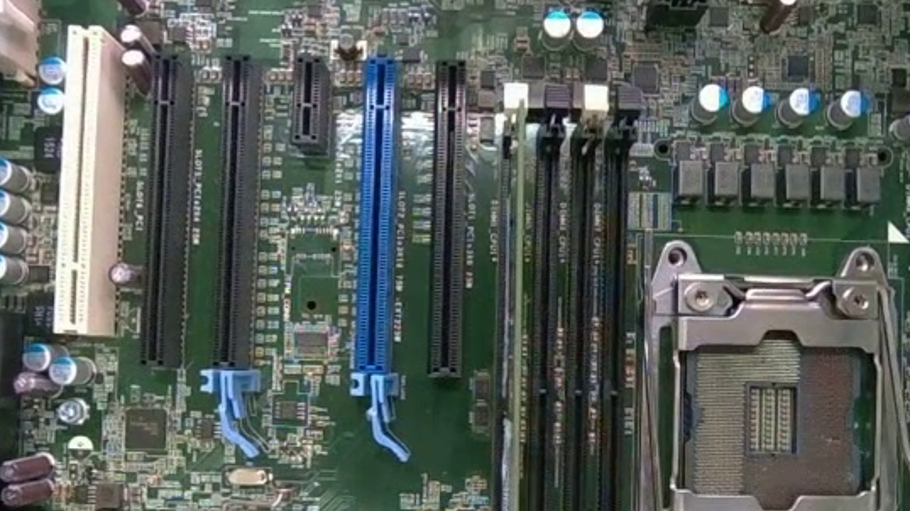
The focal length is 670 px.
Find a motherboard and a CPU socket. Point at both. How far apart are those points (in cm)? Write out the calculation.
Motherboard: at (430, 273), depth ≈ 19.8 cm
CPU socket: at (777, 450), depth ≈ 19.5 cm
Gap across the image ≈ 11.5 cm
Depth gap = 19.8 − 19.5 = 0.3 cm
Total distance = √(gap across the image² + depth gap²) = √(11.5² + 0.3²) = 11.5 cm
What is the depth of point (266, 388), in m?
0.197
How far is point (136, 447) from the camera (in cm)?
19.6
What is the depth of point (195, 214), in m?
0.198
